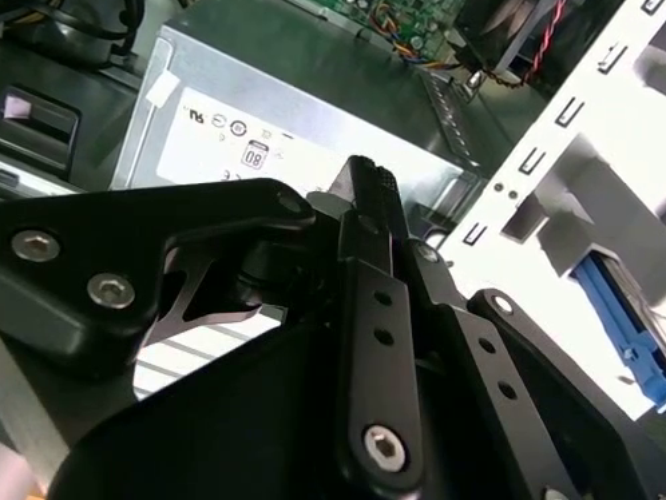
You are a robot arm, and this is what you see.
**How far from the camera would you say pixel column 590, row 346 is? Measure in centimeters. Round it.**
about 49 cm

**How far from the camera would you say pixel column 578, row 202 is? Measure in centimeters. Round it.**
about 38 cm

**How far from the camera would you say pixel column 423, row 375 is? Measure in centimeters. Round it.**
about 9 cm

